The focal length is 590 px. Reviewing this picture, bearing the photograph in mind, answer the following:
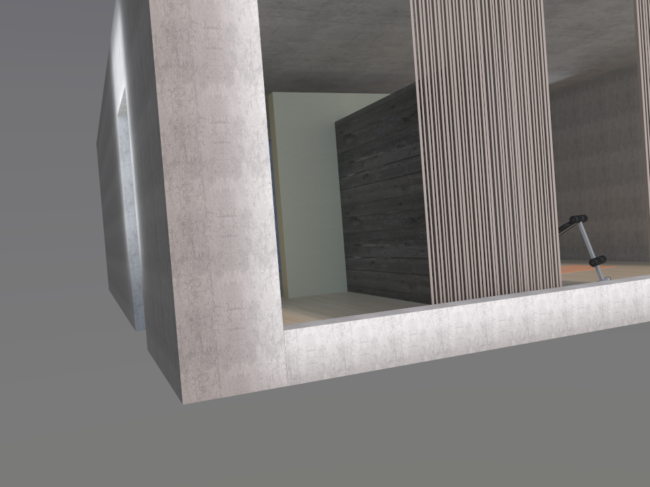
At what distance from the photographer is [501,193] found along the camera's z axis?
417 cm

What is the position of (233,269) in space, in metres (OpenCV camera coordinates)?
(-0.49, 0.14, 3.18)

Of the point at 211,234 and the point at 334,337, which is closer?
the point at 211,234

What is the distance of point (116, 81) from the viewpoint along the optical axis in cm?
551

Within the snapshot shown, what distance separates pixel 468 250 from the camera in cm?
401

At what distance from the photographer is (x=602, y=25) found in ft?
21.1

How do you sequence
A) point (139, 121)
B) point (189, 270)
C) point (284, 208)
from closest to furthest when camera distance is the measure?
1. point (189, 270)
2. point (139, 121)
3. point (284, 208)

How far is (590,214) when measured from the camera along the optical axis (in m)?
9.27

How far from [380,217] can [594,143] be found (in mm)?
4493

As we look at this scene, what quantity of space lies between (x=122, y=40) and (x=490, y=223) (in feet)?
10.1

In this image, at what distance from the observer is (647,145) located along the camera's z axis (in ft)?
15.4

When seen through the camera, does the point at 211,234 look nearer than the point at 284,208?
Yes

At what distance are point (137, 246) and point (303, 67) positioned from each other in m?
2.98

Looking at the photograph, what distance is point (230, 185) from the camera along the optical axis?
318 centimetres

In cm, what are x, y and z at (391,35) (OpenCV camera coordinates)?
(69, -217, 619)

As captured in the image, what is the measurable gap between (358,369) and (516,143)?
1.98 meters

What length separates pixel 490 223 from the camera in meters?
4.08

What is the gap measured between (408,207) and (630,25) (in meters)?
3.25

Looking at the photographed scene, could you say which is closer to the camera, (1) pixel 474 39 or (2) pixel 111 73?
(1) pixel 474 39

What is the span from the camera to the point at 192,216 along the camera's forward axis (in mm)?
3103

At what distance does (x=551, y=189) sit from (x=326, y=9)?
2.57 metres

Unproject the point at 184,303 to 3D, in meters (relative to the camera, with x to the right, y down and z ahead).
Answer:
(-0.73, 0.31, 3.08)

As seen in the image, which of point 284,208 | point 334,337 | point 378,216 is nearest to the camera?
point 334,337
